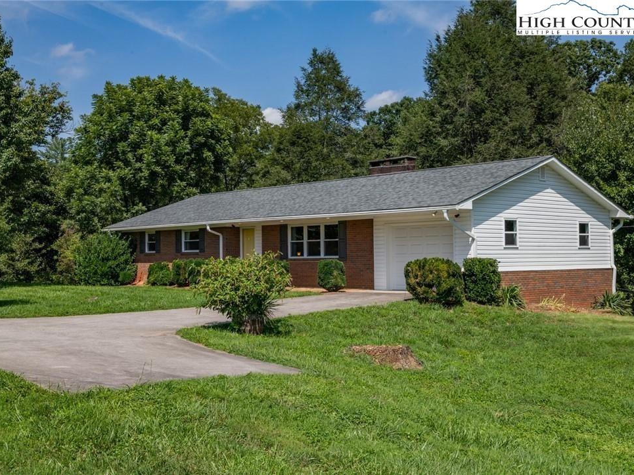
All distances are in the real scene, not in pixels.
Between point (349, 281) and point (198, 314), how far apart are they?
8318mm

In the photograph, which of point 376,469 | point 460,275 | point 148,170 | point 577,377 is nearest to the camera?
point 376,469

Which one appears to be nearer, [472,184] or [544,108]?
[472,184]

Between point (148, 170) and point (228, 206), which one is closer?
point (228, 206)

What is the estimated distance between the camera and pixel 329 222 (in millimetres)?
23656

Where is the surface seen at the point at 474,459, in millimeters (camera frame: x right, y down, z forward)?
(1461, 2071, 6229)

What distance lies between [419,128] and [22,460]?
3916cm

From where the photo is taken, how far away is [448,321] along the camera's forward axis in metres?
16.6

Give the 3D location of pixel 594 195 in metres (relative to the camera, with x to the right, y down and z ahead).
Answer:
(9.89, -1.51, 23.91)

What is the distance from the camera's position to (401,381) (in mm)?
9905

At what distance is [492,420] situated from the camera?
27.1 ft

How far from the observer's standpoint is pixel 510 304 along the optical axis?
19.4 m

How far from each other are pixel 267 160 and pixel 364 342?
118 feet

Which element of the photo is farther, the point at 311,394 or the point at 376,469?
the point at 311,394

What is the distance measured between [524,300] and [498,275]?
1790 mm

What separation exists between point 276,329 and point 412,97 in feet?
160

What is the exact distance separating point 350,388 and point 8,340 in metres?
5.89

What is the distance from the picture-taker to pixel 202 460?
5.30m

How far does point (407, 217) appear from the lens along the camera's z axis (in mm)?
21790

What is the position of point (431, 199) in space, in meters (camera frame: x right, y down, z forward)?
(3.50, -1.15, 20.35)

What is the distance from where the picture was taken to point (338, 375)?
937 cm

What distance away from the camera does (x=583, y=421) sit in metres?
8.79

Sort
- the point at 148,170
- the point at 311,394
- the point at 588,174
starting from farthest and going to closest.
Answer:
the point at 148,170 → the point at 588,174 → the point at 311,394
